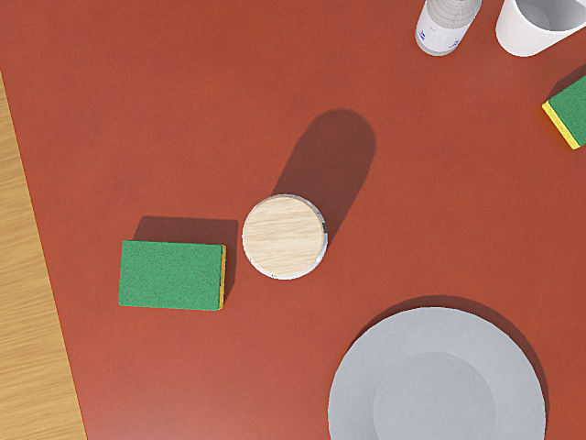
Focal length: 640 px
The camera is separated from the sponge located at (172, 275) by 70.4 centimeters.
Measured point to point, the sponge located at (172, 275) and the jar located at (285, 236) are 15.8 centimeters apart.
Along the camera's viewing axis, the spot at (90, 181) is 75.0 centimeters out.
Looking through the camera, the spot at (380, 434) is about 70.8 centimeters away.
Measured from the camera, the spot at (273, 225) is 62.1 centimeters away.
The camera depth at the jar located at (285, 236) is 61.9 centimeters.
From where the picture was taken, the spot at (215, 247) is about 70.4 centimeters away.
Out of the spot at (563, 230) and the spot at (468, 1), the one further from the camera is the spot at (563, 230).
